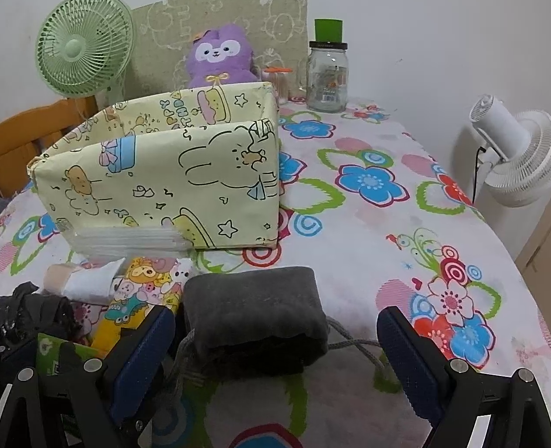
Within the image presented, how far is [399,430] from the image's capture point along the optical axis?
0.318 feet

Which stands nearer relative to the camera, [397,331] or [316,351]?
[397,331]

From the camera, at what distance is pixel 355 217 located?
229mm

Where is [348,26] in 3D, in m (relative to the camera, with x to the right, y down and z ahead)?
(0.164, -0.446, 0.468)

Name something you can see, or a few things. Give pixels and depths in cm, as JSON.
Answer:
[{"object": "worktop", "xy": [386, 250], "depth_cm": 19.7}, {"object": "grey drawstring pouch", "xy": [253, 313], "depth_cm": 11.7}]

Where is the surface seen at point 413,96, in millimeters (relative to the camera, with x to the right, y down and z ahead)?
(346, -325, 560)

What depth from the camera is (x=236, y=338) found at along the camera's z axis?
0.355 ft

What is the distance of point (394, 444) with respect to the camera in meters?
0.09

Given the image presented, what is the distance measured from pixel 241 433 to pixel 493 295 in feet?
0.66

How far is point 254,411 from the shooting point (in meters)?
0.11

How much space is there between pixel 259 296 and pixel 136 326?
72 mm

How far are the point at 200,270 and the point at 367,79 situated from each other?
1.928 feet

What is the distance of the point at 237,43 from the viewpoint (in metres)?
0.45

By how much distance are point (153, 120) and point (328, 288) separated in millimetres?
255

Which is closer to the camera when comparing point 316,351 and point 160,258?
point 316,351

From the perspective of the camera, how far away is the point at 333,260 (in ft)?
0.63

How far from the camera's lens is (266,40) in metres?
0.50

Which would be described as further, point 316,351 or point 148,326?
point 316,351
